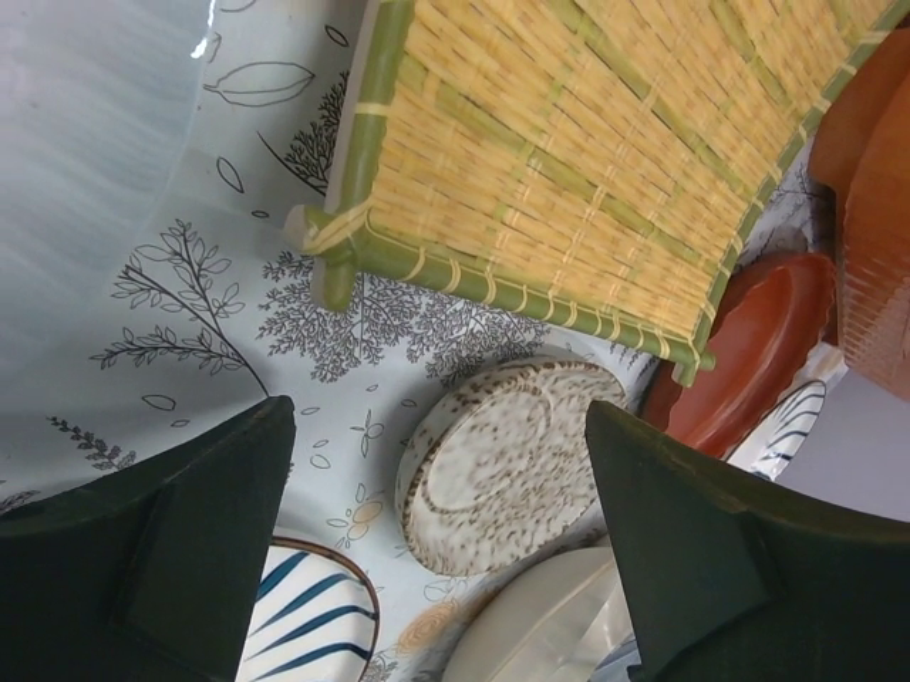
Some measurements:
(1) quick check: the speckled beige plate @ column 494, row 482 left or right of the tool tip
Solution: right
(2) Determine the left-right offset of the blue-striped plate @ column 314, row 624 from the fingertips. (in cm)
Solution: left by 4.9 cm
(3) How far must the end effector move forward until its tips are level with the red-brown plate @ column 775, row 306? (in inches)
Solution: 6.5 in
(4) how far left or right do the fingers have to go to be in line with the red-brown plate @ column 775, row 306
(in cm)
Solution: right by 21.3 cm
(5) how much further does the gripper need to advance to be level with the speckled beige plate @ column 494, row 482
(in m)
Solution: 0.030 m
